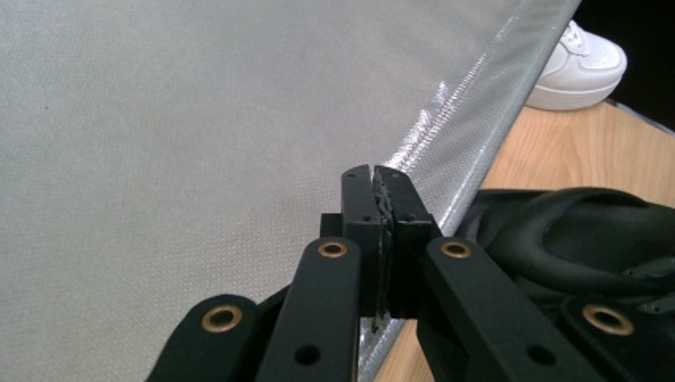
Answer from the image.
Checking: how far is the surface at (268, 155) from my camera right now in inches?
Somewhere near 6.7 inches.
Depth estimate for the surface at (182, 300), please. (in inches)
The camera is 5.1 inches from the surface at (182, 300).
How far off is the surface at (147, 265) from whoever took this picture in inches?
It's roughly 5.7 inches from the lens.
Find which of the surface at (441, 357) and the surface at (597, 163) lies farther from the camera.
That would be the surface at (597, 163).
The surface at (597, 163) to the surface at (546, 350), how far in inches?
They're about 17.9 inches apart.
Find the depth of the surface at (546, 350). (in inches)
Close to 2.0 inches.
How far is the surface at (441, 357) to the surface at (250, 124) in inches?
roughly 5.6 inches
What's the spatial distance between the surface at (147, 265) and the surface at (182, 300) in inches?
Around 1.1 inches, point to point.
